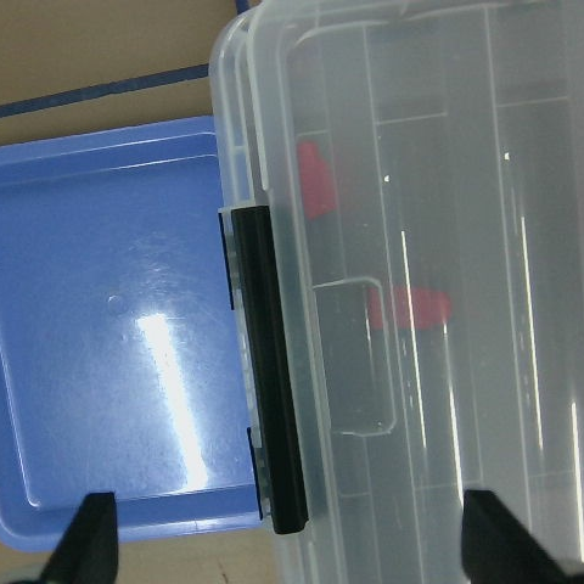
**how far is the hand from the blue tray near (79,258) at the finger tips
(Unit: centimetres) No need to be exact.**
36 cm.

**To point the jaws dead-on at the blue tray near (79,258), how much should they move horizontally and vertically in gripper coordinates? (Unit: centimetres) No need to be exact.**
Left: 15 cm, up: 5 cm.

